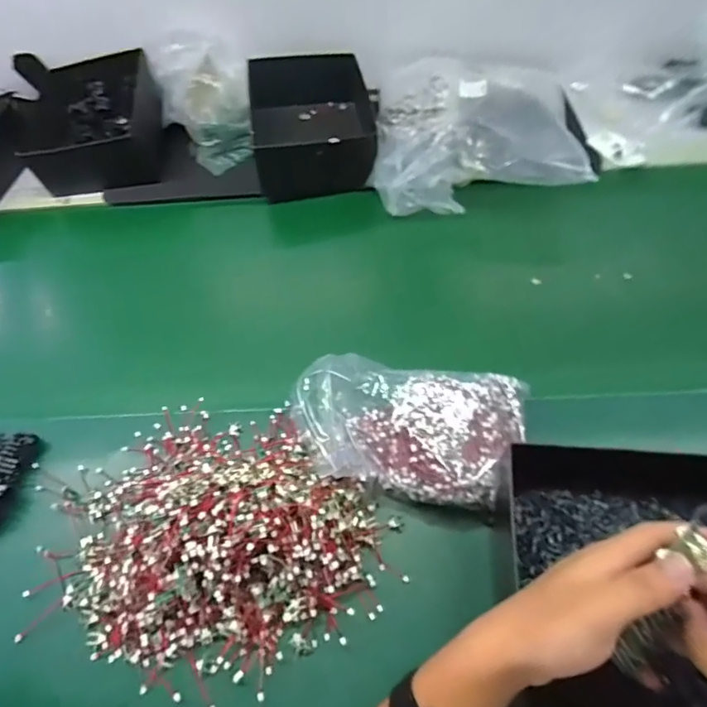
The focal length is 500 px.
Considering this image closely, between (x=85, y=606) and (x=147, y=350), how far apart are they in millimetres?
637

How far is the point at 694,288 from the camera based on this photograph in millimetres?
739

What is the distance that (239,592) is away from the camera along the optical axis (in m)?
0.426

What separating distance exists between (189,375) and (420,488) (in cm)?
71.2

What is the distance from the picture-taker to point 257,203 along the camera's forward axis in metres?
0.856

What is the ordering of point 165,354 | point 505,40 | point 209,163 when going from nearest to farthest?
1. point 209,163
2. point 165,354
3. point 505,40

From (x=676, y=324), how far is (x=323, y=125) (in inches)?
27.74

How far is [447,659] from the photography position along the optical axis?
0.309 metres

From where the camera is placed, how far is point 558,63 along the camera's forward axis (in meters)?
1.105

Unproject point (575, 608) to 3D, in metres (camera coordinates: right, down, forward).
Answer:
(0.123, 0.142, 0.275)

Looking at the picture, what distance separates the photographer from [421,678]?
0.310 metres

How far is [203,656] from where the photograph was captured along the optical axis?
0.415m

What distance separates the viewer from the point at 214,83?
82.5 cm

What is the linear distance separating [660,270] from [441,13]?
92.9 cm

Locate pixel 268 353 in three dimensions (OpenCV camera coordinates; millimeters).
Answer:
(-174, 1, 1015)

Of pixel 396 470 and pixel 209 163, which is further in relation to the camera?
pixel 209 163

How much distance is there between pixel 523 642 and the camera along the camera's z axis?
277 mm

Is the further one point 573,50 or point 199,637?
point 573,50

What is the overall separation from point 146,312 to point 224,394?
22.6 cm

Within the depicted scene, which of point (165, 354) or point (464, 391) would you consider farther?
point (165, 354)

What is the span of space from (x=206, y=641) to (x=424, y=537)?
0.207m

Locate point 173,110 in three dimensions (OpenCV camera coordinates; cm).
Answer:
(-30.2, -40.7, 83.2)

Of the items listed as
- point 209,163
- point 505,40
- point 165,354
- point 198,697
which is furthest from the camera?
point 505,40
